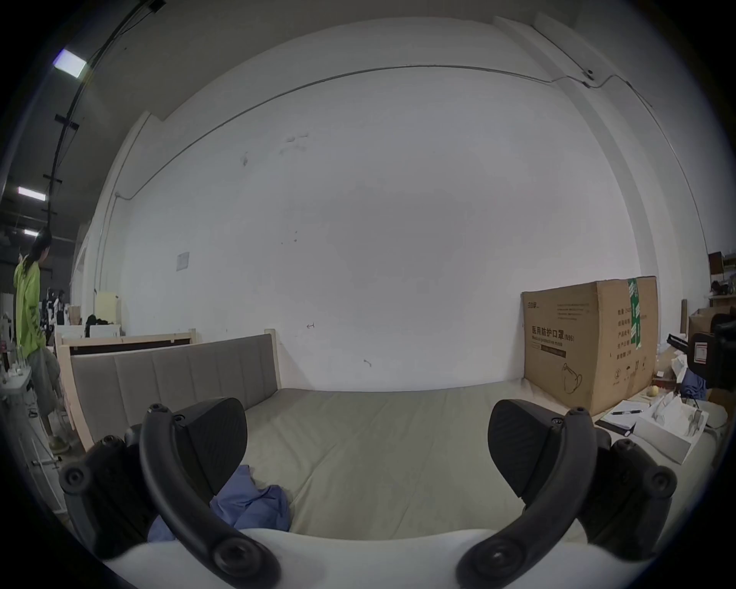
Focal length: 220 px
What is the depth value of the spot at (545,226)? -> It's about 104 cm away.
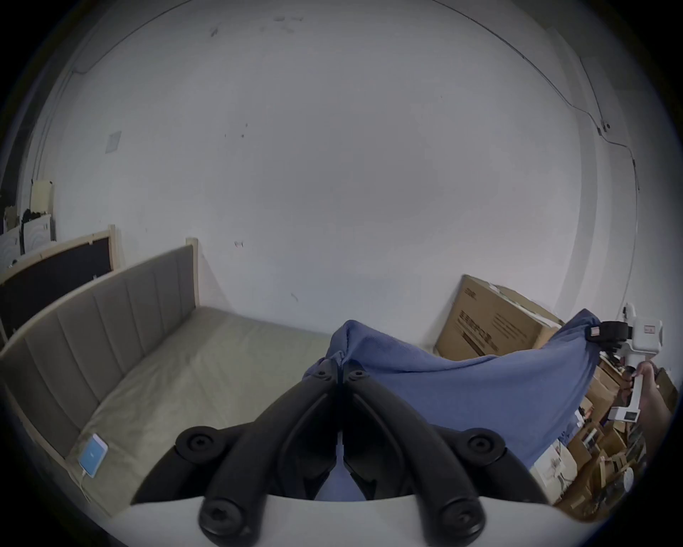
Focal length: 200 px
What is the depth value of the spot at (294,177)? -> It's about 86 cm away.
